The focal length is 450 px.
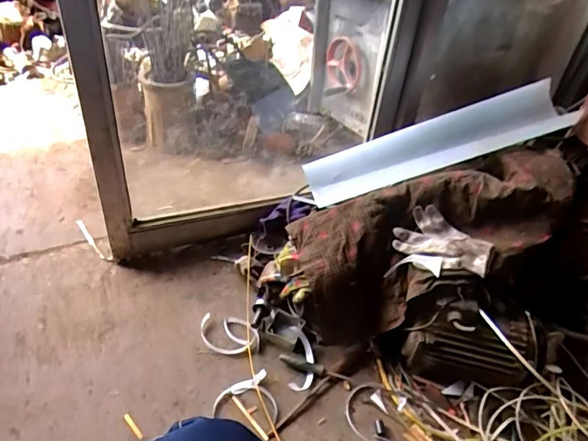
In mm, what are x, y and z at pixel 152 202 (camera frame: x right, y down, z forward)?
(-448, -57, 1436)

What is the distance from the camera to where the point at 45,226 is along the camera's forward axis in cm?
130.5

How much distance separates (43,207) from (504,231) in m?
1.275

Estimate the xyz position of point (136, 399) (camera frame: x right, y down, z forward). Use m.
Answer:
(-0.317, 0.359, 0.917)

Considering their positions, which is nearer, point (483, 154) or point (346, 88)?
point (483, 154)

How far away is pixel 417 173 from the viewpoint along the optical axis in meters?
1.054

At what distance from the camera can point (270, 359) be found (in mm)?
1008

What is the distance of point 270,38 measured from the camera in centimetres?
178.3

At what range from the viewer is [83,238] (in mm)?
1244

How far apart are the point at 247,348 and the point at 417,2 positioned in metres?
0.870

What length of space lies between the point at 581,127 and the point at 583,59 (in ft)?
1.633

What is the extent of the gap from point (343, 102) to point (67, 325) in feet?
3.440

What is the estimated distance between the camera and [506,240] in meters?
0.946

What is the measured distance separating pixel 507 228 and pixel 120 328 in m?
0.882

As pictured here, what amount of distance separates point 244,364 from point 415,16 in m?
0.884

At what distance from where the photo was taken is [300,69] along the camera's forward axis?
176.6 centimetres

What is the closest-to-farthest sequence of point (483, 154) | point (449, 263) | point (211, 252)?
point (449, 263), point (483, 154), point (211, 252)

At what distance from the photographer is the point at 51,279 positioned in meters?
1.145

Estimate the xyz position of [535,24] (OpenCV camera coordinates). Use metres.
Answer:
(0.778, -0.633, 1.456)

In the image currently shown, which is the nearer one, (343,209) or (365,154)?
(343,209)

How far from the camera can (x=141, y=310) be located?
1.072 m

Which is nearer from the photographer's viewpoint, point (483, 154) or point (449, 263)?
point (449, 263)

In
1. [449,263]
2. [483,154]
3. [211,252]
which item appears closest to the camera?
[449,263]
